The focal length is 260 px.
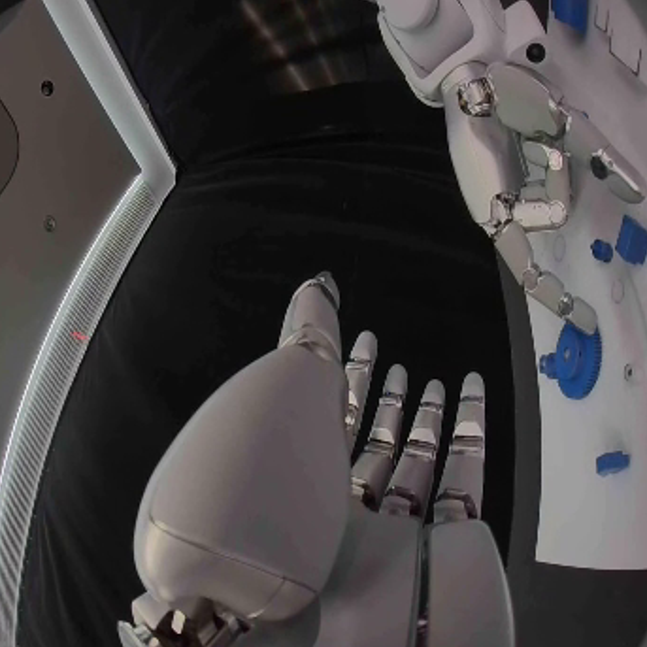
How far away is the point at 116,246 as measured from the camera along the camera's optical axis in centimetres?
100.7

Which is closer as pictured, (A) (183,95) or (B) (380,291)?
(B) (380,291)

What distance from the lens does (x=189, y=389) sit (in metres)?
0.653

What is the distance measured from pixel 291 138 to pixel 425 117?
0.562 metres

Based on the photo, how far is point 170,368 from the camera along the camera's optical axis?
2.290 feet

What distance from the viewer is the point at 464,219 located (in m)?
0.669

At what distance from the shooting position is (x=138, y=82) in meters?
1.012

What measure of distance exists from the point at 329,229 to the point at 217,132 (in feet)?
2.813

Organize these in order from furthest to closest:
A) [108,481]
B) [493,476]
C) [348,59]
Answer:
[348,59] → [108,481] → [493,476]

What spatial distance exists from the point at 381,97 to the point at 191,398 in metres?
1.035

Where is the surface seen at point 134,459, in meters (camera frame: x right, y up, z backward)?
(-0.567, -0.332, -0.596)

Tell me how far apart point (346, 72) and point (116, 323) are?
1.235 meters

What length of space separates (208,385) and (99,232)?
1025mm

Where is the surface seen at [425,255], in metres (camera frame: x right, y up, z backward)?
(0.271, 0.144, -0.651)

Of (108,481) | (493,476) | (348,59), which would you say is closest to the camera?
(493,476)

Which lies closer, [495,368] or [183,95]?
[495,368]

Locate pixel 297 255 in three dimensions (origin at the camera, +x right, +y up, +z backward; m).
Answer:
(-0.076, 0.162, -0.749)

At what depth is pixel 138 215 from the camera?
1110 mm

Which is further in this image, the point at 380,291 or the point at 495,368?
the point at 380,291

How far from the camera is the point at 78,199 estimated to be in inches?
33.14

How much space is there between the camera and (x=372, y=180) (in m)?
0.808

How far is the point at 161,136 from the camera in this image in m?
1.203

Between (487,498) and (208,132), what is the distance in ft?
5.203
